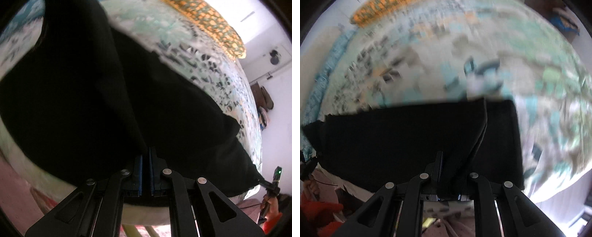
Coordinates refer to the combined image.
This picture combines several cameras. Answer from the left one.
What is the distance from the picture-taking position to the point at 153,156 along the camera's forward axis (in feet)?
0.321

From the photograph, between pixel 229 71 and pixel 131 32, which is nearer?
pixel 131 32

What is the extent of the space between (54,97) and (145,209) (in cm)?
19.6

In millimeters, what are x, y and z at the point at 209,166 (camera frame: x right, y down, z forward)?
(119, 82, 168)

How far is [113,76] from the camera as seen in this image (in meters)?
0.127

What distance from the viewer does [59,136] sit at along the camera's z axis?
0.104 m

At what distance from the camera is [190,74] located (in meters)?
0.288

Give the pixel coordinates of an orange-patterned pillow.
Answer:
(209, 19)

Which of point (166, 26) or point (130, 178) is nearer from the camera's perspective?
point (130, 178)

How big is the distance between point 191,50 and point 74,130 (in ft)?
1.509

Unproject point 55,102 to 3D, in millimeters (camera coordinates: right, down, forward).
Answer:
(-112, -23, 108)

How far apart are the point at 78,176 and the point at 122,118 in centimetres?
8.6

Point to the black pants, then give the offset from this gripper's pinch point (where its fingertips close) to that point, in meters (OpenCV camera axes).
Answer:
(90,100), offset (-0.064, -0.059, -0.007)

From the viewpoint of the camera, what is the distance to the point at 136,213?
0.122m

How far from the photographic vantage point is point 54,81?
0.109 meters

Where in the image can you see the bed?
(209, 60)

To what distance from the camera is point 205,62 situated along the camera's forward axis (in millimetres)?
372

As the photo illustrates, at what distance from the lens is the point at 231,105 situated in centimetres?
35.5

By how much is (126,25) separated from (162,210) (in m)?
0.457
